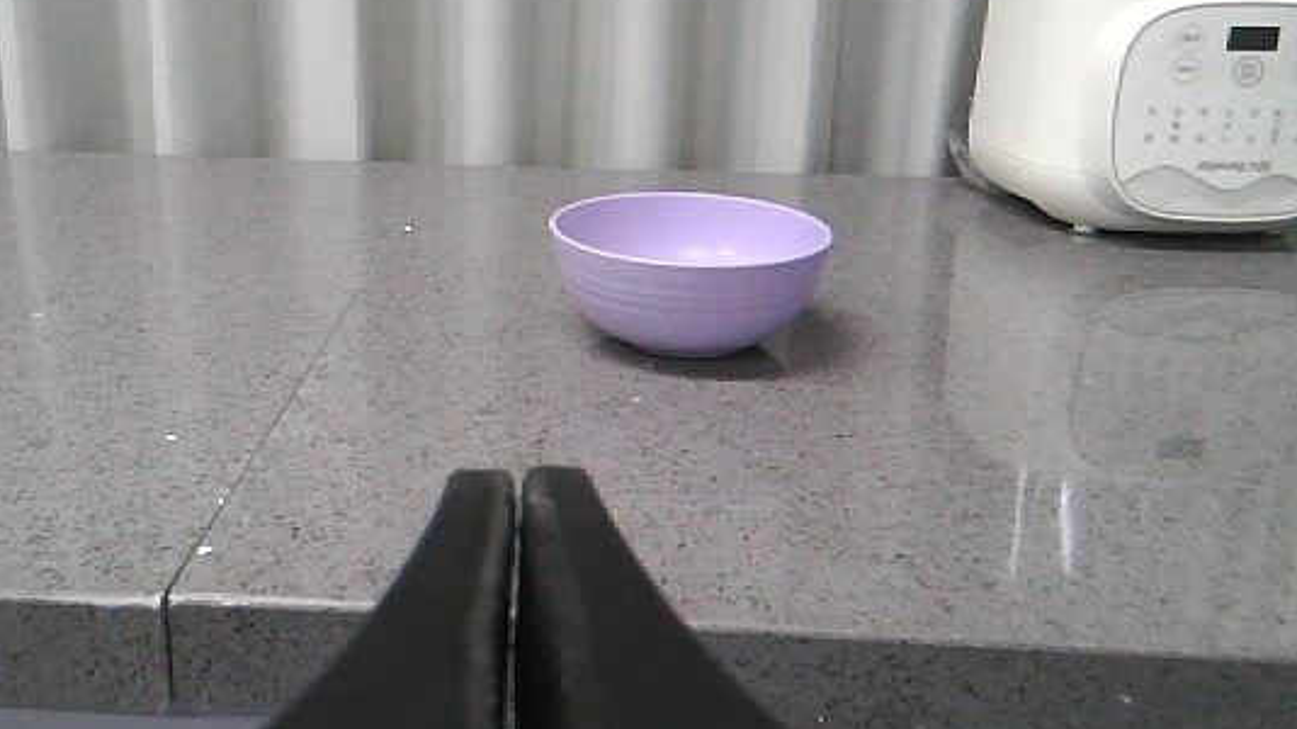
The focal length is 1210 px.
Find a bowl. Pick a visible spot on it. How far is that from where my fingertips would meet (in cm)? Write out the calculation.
Where the fingertips would meet: at (521, 557), depth: about 12.0 cm
Bowl: at (691, 268), depth: about 51.9 cm
Ahead = object depth - fingertip depth = 51.9 - 12.0 = 39.9 cm
Right of the fingertips: about 7.3 cm
Down from the fingertips: about -2.5 cm
Straight-line distance = sqrt(ahead^2 + right^2 + down^2) = sqrt(39.9^2 + 7.3^2 + (-2.5)^2) = 40.6 cm
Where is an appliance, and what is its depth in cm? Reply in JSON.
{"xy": [1157, 3], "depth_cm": 72.2}
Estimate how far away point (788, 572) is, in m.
0.396
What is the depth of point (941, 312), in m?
0.645
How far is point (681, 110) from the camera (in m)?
0.994
